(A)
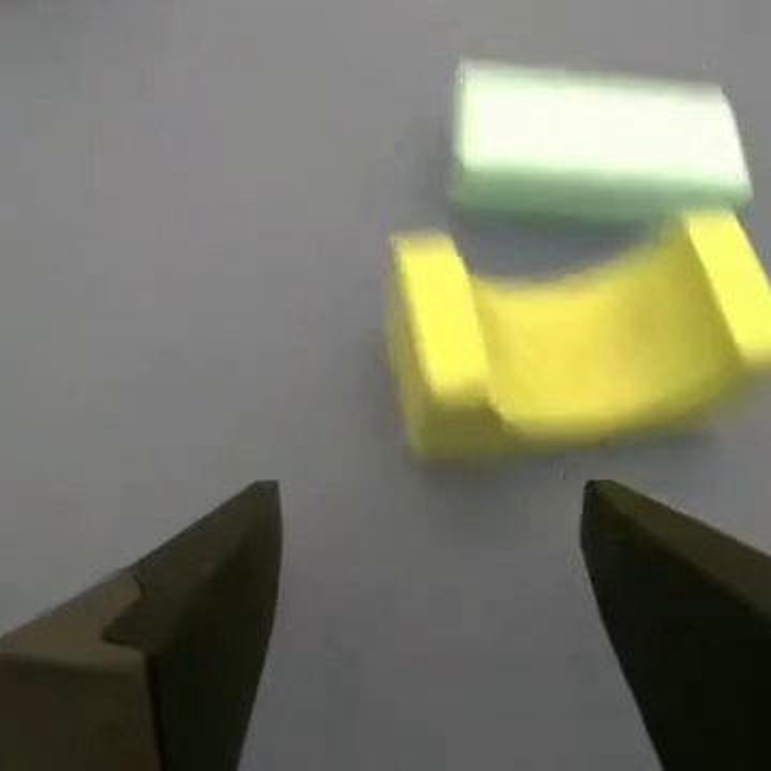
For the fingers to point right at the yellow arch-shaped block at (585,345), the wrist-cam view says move up.
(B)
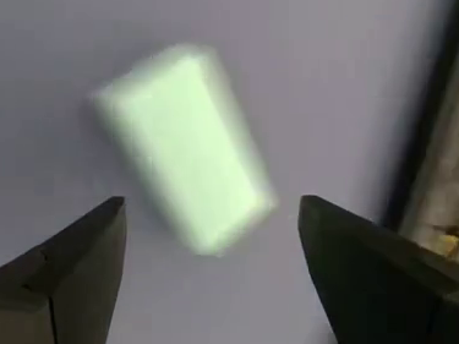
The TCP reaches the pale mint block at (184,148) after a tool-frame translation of 1 cm left, 2 cm up and 0 cm forward.
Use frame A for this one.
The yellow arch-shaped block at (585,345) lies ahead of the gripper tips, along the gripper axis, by 2 cm.
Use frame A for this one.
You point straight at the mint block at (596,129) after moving 4 cm right and 6 cm up.
